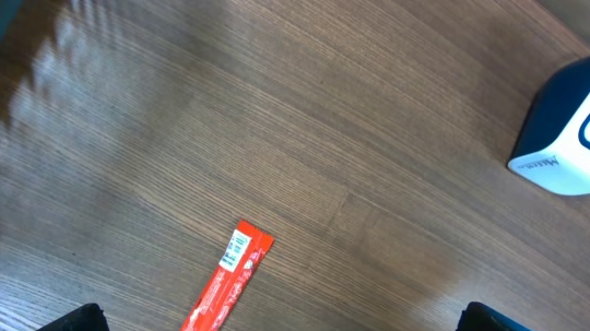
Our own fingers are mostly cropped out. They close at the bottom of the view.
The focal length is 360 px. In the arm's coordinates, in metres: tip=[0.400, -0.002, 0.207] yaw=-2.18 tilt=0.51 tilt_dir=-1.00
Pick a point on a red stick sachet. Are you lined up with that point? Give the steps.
Red stick sachet: pixel (251, 241)
Where the gripper would land: (229, 239)
Error right in the picture ≈ 0.019 m
Error up in the picture ≈ -0.003 m
Picture right, in the arm's axes = (cos(yaw), sin(yaw)) = (cos(-2.18), sin(-2.18)) = (-0.572, -0.820)
Picture up, in the arm's axes = (-sin(yaw), cos(yaw)) = (0.820, -0.572)
Move = error right * picture right + error up * picture up = 0.019 * (-0.572, -0.820) + (-0.003) * (0.820, -0.572) = (-0.013, -0.014) m
Goal = tip + move = (0.400, -0.002) + (-0.013, -0.014) = (0.387, -0.016) m
Length of the move = sqrt((-0.013)^2 + (-0.014)^2) = 0.019 m
Lined up (within 0.02 m)? 0.019 < 0.02, so yes
